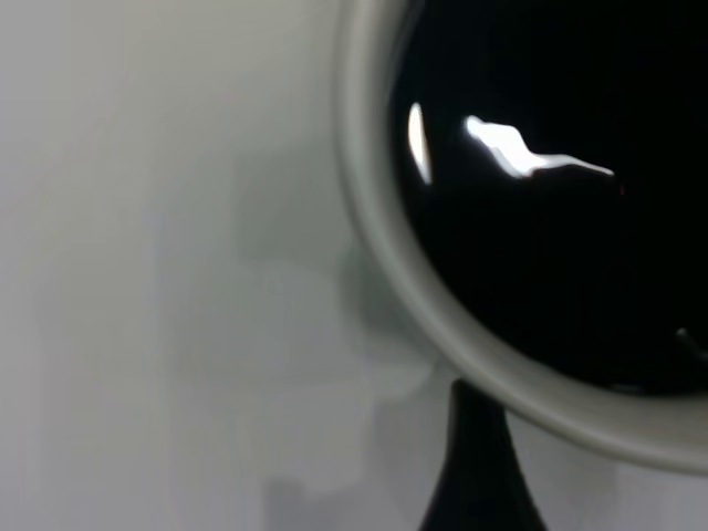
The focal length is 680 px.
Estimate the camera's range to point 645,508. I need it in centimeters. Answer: The depth is 17.9 centimeters.
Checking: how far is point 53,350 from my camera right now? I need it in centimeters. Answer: Roughly 21.0 centimeters.
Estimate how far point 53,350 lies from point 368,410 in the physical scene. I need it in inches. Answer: I get 3.9 inches.
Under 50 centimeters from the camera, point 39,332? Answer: Yes.
